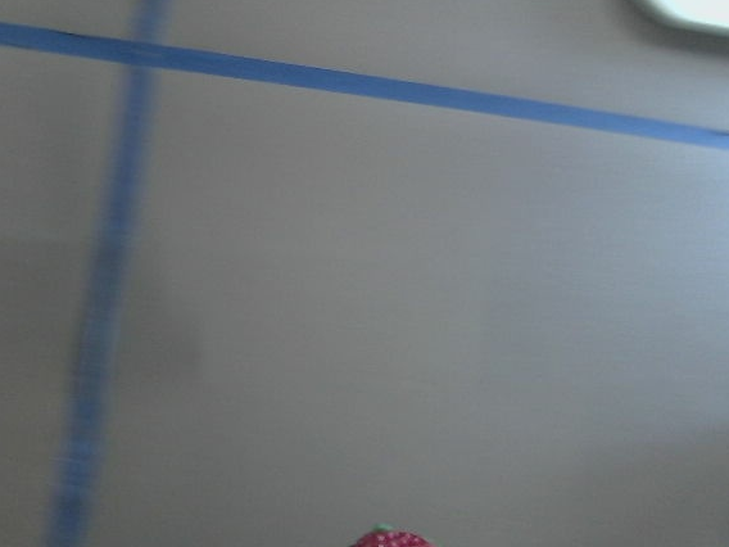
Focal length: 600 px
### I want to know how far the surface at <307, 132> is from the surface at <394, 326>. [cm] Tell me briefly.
Measured point to point, the surface at <307, 132> and the surface at <394, 326> are 9.7 cm apart.

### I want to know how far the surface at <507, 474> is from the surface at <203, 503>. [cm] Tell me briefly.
Measured point to point, the surface at <507, 474> and the surface at <203, 503> are 14.3 cm apart.

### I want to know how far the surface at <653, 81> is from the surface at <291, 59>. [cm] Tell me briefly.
Measured point to point, the surface at <653, 81> and the surface at <291, 59> are 19.7 cm apart.

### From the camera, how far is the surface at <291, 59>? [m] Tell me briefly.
The surface at <291, 59> sits 0.268 m from the camera.

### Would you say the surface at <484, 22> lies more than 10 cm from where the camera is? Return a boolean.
true

